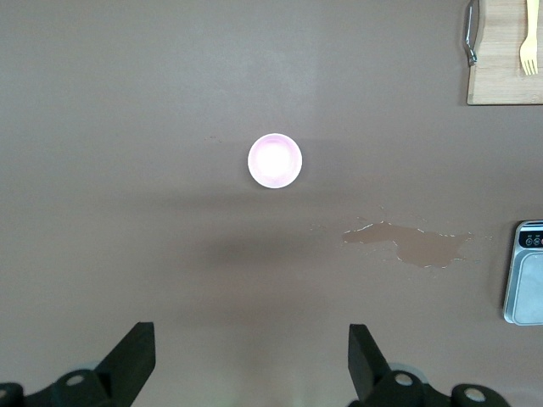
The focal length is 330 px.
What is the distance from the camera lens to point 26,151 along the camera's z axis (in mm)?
519

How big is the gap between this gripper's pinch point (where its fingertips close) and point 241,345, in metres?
0.505

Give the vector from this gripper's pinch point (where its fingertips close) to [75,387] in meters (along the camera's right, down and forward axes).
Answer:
(-0.050, -0.007, -0.064)

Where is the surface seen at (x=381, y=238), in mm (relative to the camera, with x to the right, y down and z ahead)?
(191, 56, 586)

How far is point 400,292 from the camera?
61.4 centimetres

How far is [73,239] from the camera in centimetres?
55.8

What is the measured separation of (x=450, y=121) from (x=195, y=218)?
0.457m

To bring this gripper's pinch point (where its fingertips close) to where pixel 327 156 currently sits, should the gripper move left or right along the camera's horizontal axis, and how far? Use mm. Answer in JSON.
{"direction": "right", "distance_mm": 98}

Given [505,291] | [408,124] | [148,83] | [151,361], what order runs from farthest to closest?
[505,291], [408,124], [148,83], [151,361]

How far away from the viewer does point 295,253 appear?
585 millimetres

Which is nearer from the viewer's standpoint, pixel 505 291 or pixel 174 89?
pixel 174 89

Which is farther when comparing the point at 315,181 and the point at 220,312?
the point at 220,312

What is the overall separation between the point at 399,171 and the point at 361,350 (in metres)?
0.481

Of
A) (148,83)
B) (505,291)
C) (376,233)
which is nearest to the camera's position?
(148,83)

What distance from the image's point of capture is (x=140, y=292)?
588 mm

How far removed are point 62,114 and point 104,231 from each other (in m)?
0.198

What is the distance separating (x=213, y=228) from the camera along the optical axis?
56.6cm

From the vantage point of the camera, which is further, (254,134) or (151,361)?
(254,134)

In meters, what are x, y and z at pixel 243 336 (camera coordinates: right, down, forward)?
(-0.059, 0.244, 0.620)

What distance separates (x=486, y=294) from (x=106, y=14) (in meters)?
0.807

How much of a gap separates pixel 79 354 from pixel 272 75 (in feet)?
2.010

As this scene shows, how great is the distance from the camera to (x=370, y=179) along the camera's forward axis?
559 mm

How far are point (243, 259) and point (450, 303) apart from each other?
405 millimetres

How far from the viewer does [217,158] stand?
0.537 m

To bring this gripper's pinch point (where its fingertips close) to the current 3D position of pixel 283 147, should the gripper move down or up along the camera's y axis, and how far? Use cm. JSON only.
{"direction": "up", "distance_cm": 15.4}

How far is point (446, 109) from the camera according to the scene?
53.7 centimetres

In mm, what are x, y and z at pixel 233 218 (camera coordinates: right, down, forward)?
(-69, 19, 564)
